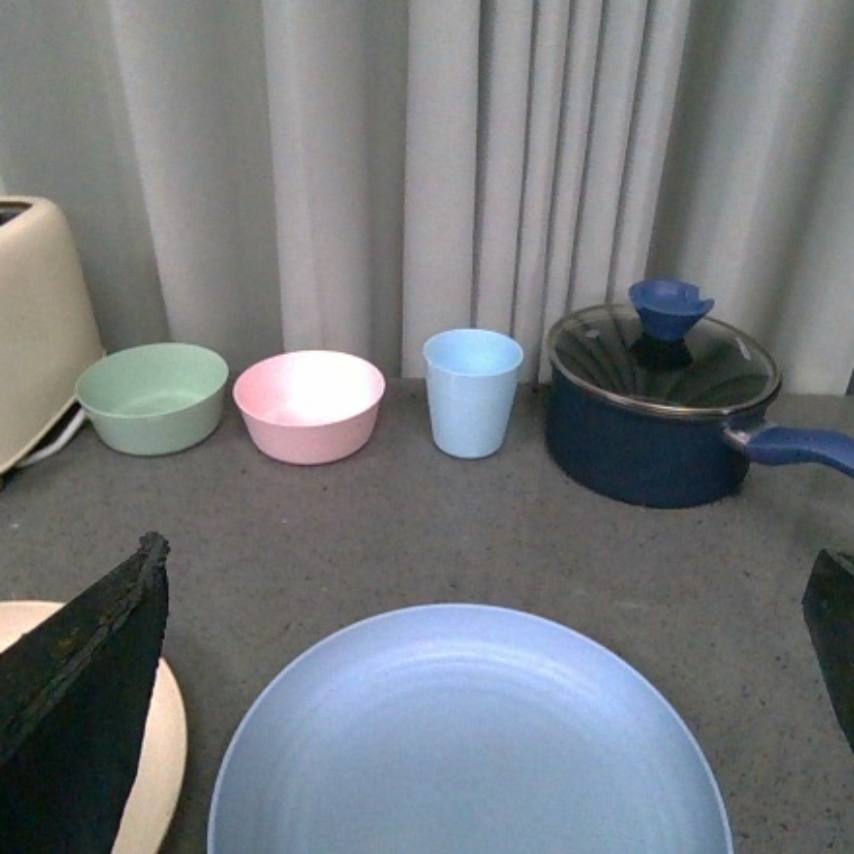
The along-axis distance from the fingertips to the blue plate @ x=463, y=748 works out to 6.6 inches.
